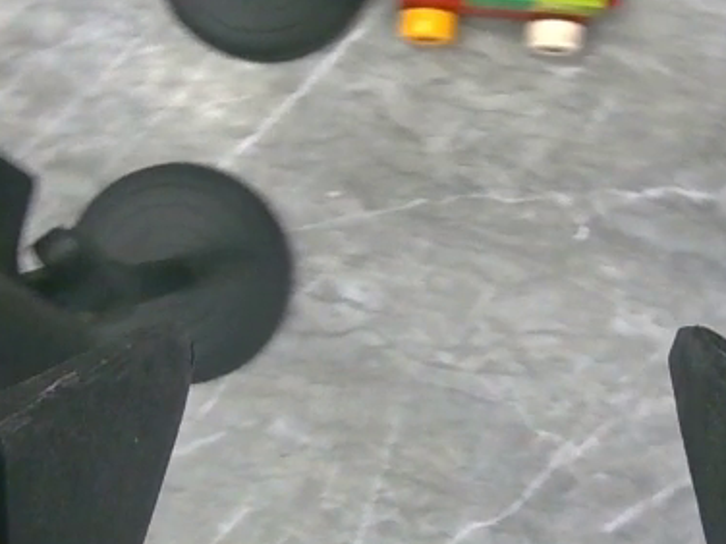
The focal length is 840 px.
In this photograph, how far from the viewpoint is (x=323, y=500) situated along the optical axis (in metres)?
0.440

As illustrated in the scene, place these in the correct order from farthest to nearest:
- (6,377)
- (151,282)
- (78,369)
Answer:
(151,282) > (6,377) > (78,369)

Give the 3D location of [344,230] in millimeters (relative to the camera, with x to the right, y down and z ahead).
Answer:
(-8, -22, 432)

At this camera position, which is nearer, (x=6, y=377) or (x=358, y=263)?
(x=6, y=377)

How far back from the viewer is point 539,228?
0.428 m

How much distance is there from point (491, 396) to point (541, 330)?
4.3cm

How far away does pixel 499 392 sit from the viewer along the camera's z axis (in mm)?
434

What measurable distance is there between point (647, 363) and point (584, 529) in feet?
0.306

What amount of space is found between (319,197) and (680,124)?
7.58 inches

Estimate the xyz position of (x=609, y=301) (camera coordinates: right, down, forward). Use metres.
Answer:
(0.129, 0.016, 0.429)

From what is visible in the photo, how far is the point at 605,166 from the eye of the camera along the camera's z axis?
42.5 centimetres

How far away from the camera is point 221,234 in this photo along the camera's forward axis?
423 millimetres

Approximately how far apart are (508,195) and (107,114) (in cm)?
20.7

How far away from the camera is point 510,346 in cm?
43.2

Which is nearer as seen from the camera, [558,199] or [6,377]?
[6,377]

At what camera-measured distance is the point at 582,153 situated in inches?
16.73

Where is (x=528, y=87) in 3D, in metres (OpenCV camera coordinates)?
(0.086, -0.096, 0.424)

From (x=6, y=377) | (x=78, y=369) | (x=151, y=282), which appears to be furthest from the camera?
(x=151, y=282)

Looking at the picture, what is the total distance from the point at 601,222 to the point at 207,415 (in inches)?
8.85

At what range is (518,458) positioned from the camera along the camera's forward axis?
0.436m

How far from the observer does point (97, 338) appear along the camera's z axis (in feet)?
0.746

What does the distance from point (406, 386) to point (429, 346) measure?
0.024m

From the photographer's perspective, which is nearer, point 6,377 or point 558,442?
point 6,377
